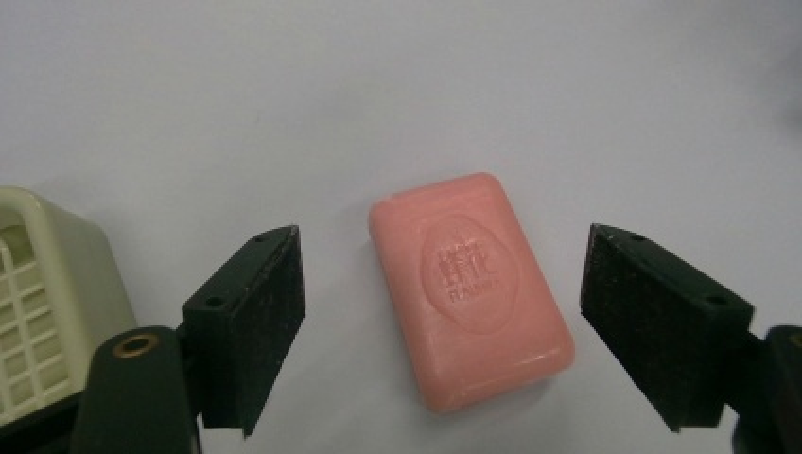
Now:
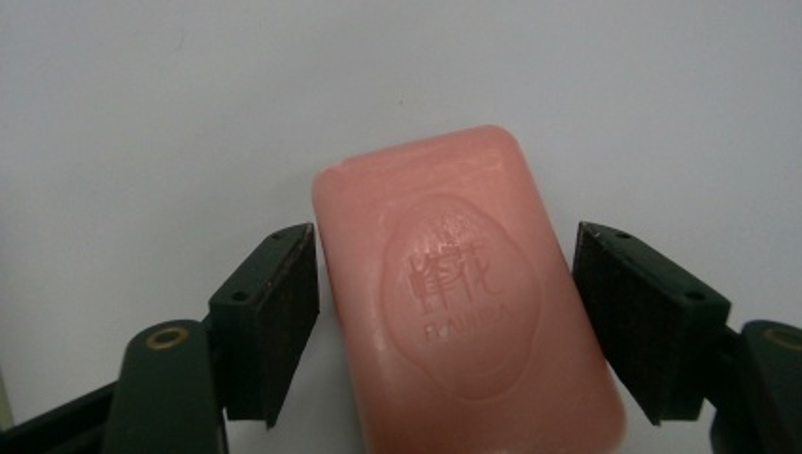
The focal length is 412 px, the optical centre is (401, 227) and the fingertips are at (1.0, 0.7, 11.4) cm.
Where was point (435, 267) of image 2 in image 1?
[454, 258]
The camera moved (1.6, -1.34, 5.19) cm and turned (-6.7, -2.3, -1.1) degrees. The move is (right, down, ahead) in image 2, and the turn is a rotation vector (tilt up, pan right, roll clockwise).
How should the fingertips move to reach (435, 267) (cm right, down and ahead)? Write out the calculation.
Same point in image 1: (454, 258)
Lens distortion: small
Without the rotation = (454, 258) rotated by (6.7, 2.3, 1.1) degrees = (471, 211)
Shift in y = 211 - 267 = -56 px
Pixels from centre = 211 - 227 = -16 px
Depth = (focal length · move down - pixels from centre · move ahead) / shift = (412 · (-1.34) - (-16) · 5.19) / (-56) = (-552.08 - (-83.04)) / (-56) = -469.04 / (-56) = 8.4 cm
Right of the camera = (x - centre x) · depth / focal length = (435 - 401) · 8.4 / 412 = 0.7 cm
Down from the camera = (y - centre y) · depth / focal length = (267 - 227) · 8.4 / 412 = 0.8 cm
From the fingertips = (right, down, depth) - fingertips = (0.7, 0.8, 8.4) - (1.0, 0.7, 11.4) = (-0.3, 0.1, -3.0) cm
Between the fingers? maybe
